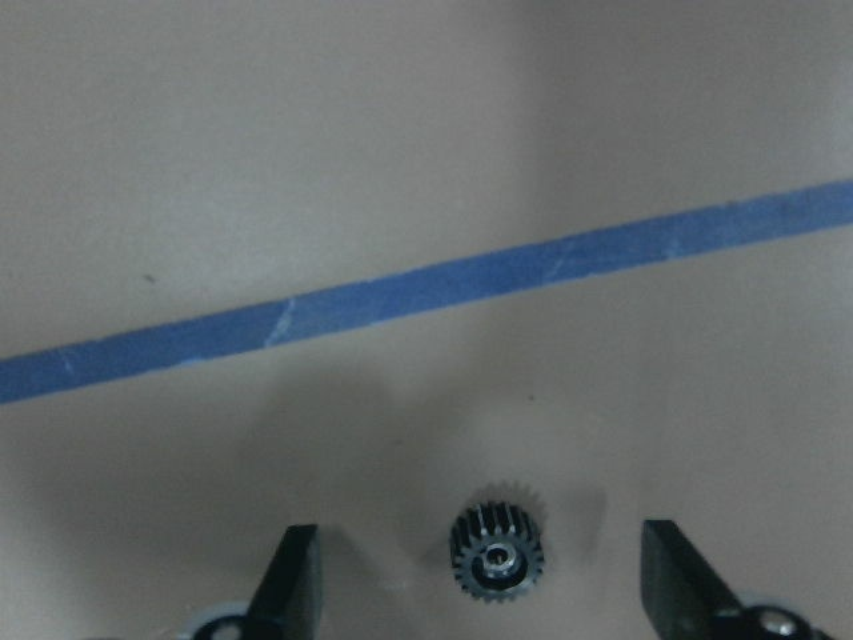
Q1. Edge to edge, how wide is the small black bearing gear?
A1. 21 mm.

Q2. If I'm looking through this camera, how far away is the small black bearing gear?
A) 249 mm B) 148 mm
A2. B

